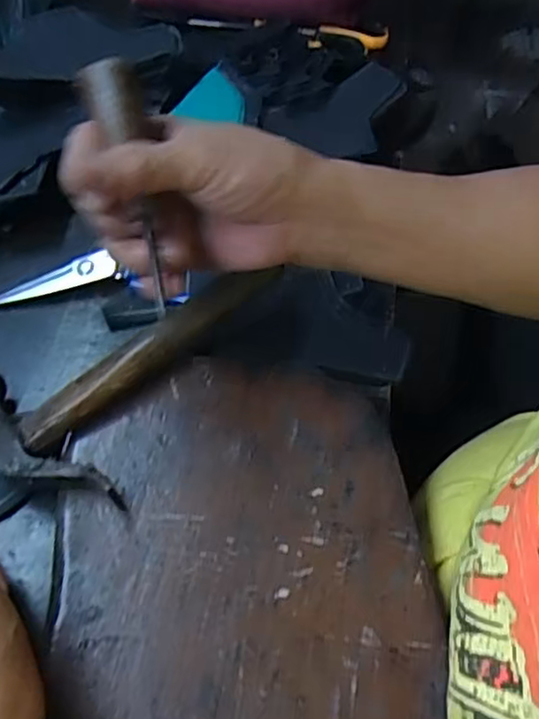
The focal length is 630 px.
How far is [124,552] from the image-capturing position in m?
0.32

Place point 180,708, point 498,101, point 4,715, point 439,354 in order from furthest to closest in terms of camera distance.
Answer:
1. point 498,101
2. point 439,354
3. point 180,708
4. point 4,715

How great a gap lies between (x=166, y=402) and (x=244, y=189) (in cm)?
13.6

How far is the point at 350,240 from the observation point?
31.2 cm

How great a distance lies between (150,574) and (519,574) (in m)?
0.17

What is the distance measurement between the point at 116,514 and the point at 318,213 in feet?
0.58

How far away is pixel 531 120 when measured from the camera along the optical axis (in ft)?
5.31

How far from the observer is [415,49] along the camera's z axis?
1683 mm

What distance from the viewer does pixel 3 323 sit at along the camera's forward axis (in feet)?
1.34

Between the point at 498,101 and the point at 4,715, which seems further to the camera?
the point at 498,101

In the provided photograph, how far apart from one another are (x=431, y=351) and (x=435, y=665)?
0.929ft

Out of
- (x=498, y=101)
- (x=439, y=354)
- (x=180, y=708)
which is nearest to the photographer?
(x=180, y=708)

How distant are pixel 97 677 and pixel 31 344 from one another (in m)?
0.19

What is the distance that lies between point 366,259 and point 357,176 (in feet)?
0.14

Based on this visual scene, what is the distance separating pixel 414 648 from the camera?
0.972 ft

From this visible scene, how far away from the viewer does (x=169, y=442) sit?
1.139 feet

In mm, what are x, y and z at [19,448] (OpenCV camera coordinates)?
(-123, 42, 330)

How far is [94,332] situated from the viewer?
406mm

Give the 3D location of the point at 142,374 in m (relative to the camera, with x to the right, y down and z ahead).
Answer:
(-0.068, 0.007, 0.352)

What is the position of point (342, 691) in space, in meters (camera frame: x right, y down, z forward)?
(0.032, 0.140, 0.288)

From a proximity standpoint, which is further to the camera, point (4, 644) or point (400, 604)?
point (400, 604)

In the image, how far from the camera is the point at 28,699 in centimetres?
24.5

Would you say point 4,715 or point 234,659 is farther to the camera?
point 234,659
